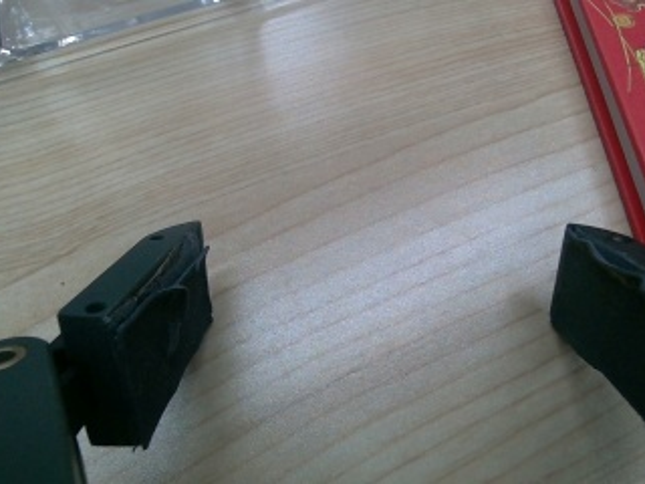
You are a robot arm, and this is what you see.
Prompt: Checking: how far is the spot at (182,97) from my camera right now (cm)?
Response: 13.3

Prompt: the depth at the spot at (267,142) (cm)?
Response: 12.4

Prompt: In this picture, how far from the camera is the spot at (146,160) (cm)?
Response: 12.3

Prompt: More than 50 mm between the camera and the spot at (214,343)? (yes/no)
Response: yes

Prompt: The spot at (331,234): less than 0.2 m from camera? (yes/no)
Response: yes

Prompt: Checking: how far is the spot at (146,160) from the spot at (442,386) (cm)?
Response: 9.7

